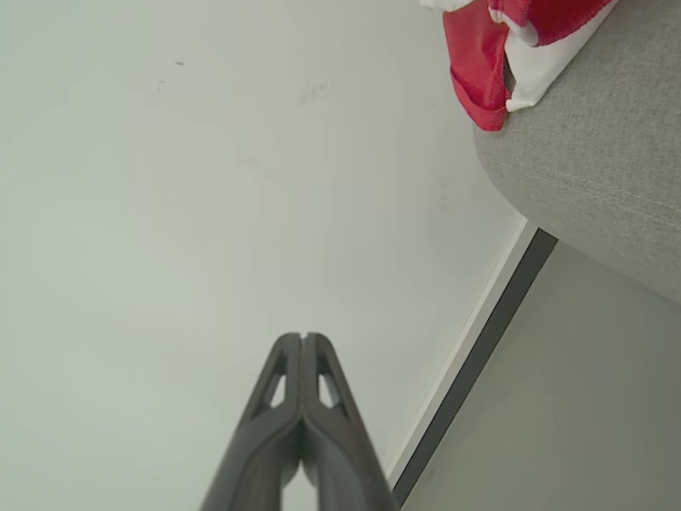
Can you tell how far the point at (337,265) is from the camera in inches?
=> 27.4 in
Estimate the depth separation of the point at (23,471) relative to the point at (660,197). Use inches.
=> 19.5 in
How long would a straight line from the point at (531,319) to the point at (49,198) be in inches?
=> 29.0 in
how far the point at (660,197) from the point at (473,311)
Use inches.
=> 22.1 in
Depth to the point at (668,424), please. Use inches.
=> 19.7 in
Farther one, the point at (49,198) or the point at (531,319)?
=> the point at (531,319)
